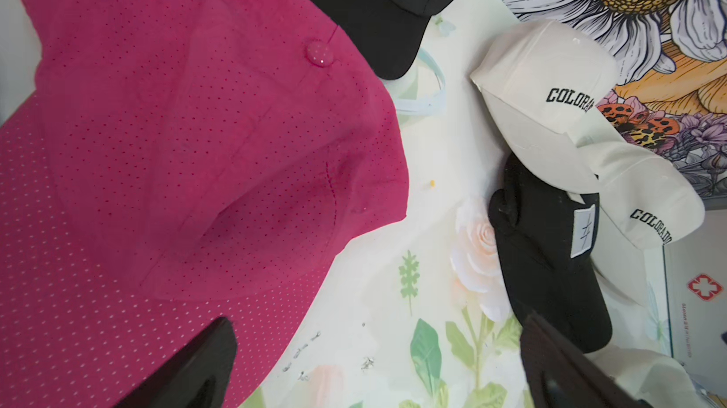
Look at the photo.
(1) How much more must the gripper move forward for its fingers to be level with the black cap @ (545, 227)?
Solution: 7 in forward.
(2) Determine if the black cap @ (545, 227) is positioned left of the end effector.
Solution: No.
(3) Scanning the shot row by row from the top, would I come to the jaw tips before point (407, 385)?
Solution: Yes.
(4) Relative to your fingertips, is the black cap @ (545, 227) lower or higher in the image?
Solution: Higher.
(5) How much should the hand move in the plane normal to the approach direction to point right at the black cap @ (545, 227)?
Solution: 6 in right, 4 in down.
